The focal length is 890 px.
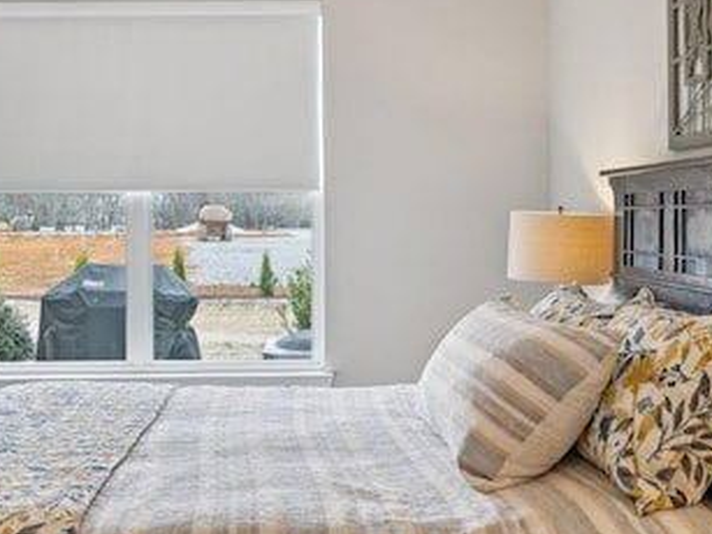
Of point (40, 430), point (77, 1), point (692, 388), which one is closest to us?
point (692, 388)

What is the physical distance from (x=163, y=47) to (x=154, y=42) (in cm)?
5

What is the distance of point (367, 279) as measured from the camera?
4.25 m

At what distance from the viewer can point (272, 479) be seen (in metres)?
2.00

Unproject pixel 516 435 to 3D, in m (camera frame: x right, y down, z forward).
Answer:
(0.35, 0.37, 1.98)

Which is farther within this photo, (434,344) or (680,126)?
(434,344)

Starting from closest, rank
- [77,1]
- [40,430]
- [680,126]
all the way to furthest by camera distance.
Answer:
[40,430], [680,126], [77,1]

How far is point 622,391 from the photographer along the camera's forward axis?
1.97 meters

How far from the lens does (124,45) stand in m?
4.11

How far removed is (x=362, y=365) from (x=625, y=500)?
8.18 ft

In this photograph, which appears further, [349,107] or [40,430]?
[349,107]

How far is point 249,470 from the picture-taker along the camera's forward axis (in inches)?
82.0

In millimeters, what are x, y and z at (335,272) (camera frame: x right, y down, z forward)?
(-104, 26, 4239)

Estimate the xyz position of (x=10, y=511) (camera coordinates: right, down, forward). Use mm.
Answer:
(-666, 471, 1684)

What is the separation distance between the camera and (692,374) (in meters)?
1.85

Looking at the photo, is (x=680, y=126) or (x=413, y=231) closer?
(x=680, y=126)

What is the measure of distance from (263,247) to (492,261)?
1.11 m

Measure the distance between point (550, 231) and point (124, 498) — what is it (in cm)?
193

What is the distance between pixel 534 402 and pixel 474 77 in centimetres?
254

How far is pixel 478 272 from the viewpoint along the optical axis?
4.28 m

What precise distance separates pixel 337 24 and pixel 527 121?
1013 millimetres

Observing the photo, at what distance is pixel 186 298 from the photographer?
4316 mm

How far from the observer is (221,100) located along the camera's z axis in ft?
13.6
